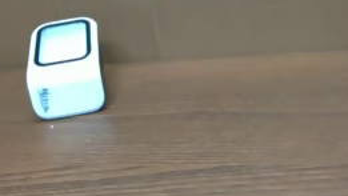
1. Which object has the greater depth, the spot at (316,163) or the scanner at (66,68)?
scanner at (66,68)
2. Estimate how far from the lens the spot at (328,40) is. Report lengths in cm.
60.1
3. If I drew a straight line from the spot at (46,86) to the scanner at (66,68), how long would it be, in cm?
3.0
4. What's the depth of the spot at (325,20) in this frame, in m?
0.586
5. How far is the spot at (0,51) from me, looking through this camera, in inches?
27.5
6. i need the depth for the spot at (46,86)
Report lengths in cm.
50.0
